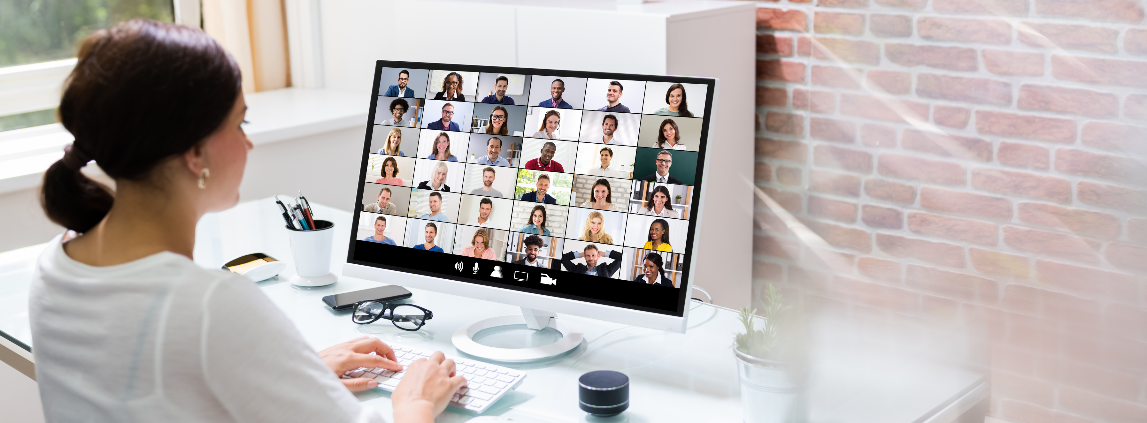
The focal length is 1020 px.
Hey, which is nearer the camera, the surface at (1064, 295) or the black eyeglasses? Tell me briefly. The closer one is the surface at (1064, 295).
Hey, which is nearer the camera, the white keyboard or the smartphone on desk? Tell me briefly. The closer one is the white keyboard.
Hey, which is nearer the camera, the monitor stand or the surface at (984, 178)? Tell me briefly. The closer one is the surface at (984, 178).
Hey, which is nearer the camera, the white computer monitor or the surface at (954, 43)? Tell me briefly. The closer one is the surface at (954, 43).
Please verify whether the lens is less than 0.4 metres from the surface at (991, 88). nope
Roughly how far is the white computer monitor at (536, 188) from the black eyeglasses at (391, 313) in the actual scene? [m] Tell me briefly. I'd say 0.33 metres.
